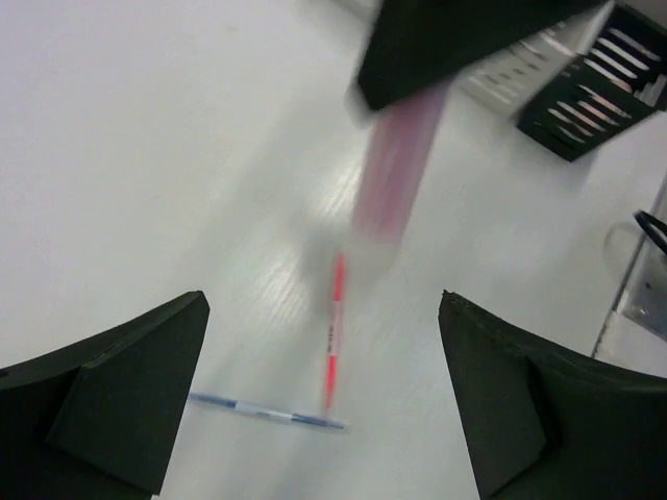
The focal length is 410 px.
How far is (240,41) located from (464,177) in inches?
10.56

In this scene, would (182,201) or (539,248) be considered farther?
(539,248)

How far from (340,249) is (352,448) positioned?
0.176 m

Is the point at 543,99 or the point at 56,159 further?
the point at 543,99

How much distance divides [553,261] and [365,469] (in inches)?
10.68

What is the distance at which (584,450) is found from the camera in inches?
2.49

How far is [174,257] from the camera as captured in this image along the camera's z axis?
1.191ft

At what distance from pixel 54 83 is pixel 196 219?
18.8 cm

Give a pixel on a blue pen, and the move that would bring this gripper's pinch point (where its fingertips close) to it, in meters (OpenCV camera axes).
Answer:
[266, 409], offset (-0.054, 0.117, 0.196)

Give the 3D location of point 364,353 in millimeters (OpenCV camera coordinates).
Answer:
(24, 93, 369)

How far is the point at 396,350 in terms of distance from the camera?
373 mm

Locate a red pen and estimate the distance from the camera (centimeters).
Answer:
[334,333], 36.6 centimeters

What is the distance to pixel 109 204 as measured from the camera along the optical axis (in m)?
0.365

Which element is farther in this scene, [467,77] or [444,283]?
[467,77]

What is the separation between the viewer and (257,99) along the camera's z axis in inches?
15.91

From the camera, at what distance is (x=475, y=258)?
40.1 cm

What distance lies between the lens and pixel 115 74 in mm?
390

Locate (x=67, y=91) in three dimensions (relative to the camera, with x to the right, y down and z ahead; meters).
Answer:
(-0.254, -0.150, 0.380)

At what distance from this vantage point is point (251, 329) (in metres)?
0.360
